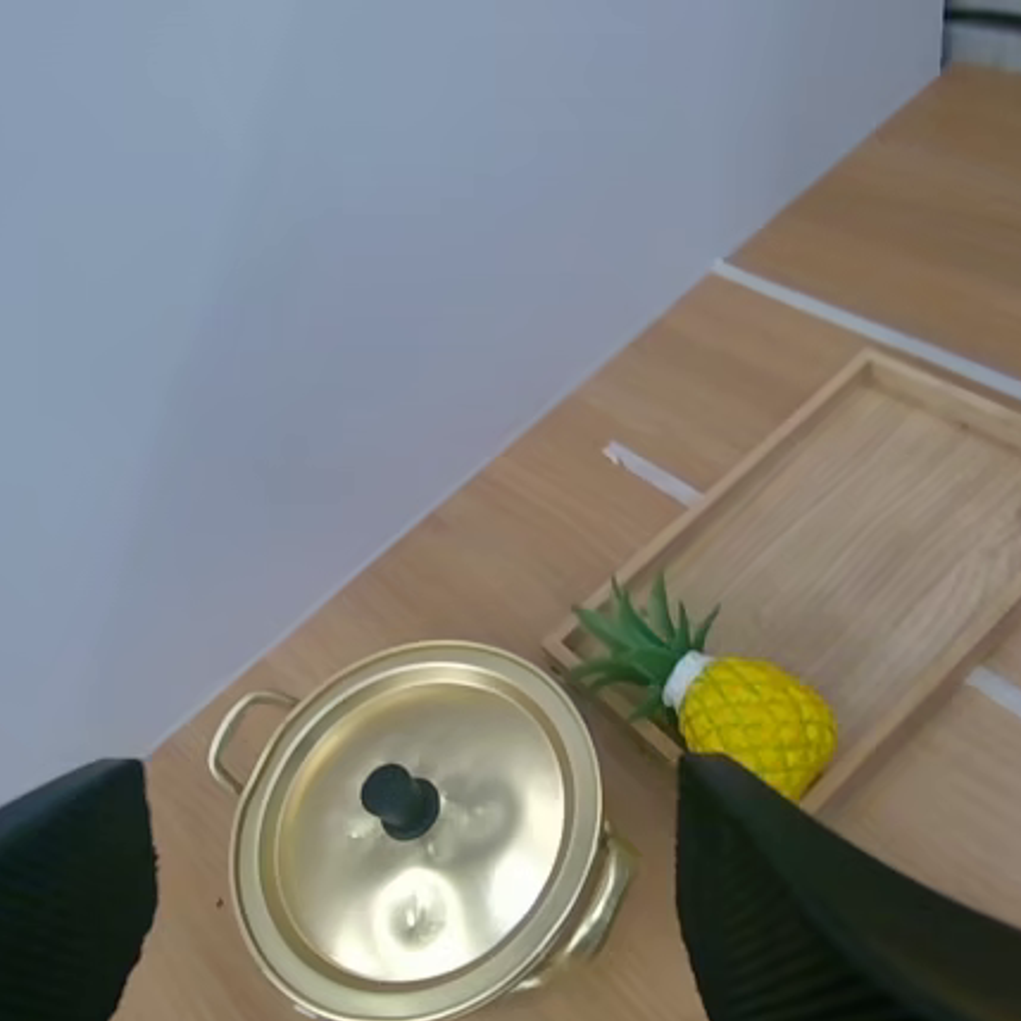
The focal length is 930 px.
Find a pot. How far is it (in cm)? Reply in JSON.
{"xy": [451, 915], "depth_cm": 37.1}
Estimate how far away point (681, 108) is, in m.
0.56
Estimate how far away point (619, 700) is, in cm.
45.7
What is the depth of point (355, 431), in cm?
53.4
